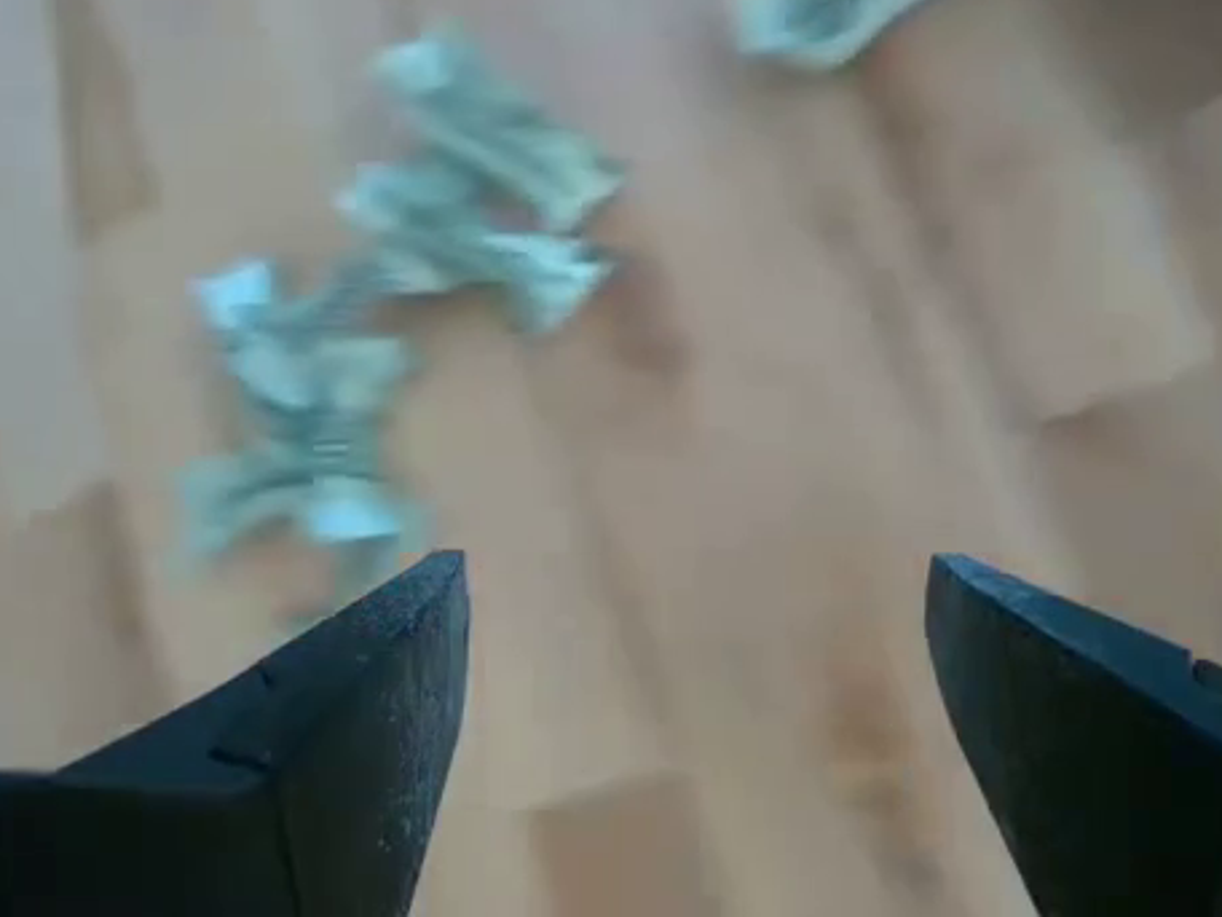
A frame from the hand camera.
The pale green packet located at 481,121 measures 0.02 meters across.
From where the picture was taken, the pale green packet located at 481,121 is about 0.21 meters away.
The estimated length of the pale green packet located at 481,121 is 0.06 meters.
